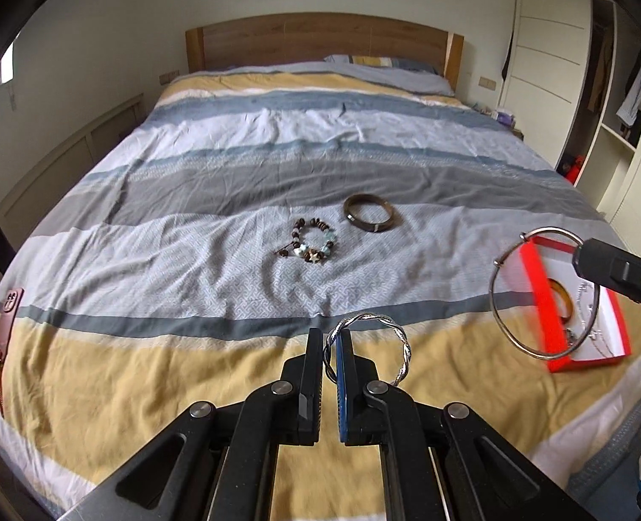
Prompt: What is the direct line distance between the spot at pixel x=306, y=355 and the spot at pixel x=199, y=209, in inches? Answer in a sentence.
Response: Measured point to point, the spot at pixel x=306, y=355 and the spot at pixel x=199, y=209 are 13.8 inches apart.

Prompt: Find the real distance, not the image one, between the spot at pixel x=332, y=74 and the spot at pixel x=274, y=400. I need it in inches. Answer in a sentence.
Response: From the spot at pixel x=332, y=74 to the spot at pixel x=274, y=400 it is 57.5 inches.

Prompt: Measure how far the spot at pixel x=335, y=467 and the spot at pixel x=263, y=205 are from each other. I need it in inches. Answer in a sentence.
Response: The direct distance between the spot at pixel x=335, y=467 and the spot at pixel x=263, y=205 works out to 13.5 inches.

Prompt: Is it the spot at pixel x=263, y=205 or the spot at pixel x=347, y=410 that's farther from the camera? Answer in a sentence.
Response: From the camera's viewpoint, the farther of the spot at pixel x=263, y=205 and the spot at pixel x=347, y=410 is the spot at pixel x=263, y=205.

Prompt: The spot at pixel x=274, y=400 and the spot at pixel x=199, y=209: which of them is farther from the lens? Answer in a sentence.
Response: Measured from the camera, the farther of the spot at pixel x=274, y=400 and the spot at pixel x=199, y=209 is the spot at pixel x=199, y=209.

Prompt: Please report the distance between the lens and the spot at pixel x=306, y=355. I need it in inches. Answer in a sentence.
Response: Measured from the camera, the spot at pixel x=306, y=355 is 3.8 inches away.

